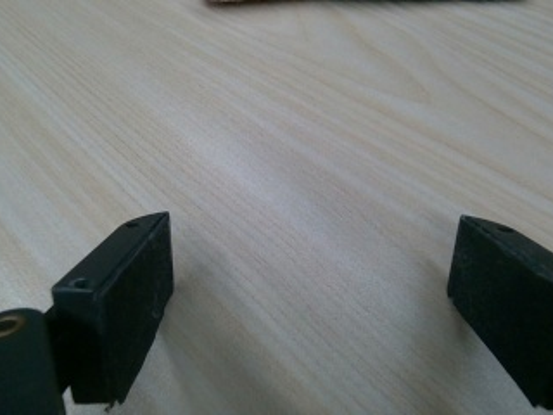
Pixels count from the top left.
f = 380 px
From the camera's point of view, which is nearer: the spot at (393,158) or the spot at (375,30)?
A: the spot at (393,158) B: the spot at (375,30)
A
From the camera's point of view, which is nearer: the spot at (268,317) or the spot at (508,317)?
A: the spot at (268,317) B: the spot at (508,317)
B
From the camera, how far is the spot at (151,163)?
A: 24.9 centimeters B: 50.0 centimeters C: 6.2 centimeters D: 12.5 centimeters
D
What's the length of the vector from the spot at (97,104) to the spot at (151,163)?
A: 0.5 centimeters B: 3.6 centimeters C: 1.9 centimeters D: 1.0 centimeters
B
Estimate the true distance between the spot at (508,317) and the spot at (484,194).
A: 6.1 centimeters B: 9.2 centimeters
A
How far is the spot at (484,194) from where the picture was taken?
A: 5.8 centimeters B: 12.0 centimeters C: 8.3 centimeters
B
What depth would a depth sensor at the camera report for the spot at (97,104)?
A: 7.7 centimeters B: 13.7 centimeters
B
